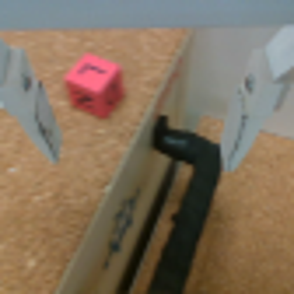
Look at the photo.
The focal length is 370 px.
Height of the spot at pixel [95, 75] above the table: 36 mm
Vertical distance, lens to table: 252 mm
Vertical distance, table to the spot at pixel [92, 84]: 36 mm
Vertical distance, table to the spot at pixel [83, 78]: 36 mm
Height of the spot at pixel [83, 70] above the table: 33 mm
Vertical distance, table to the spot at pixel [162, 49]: 0 mm
